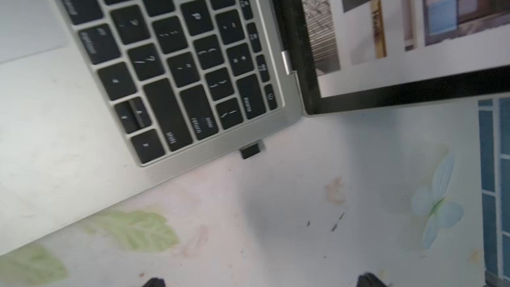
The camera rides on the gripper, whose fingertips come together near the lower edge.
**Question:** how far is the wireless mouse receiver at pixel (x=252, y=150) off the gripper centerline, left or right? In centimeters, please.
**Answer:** I'd say 0.3 centimeters to the left.

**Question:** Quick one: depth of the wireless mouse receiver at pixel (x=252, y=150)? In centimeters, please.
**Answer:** About 17.2 centimeters.

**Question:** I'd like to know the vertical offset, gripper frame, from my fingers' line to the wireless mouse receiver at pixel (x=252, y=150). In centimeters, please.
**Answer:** Go 1.5 centimeters up.

